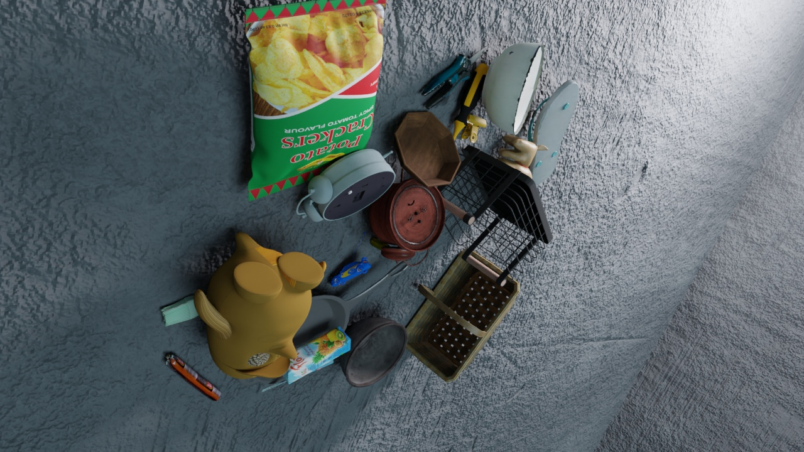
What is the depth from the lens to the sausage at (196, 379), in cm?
88.0
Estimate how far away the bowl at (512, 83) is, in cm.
96.8
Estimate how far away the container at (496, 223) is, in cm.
106.1
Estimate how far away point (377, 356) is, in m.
1.058
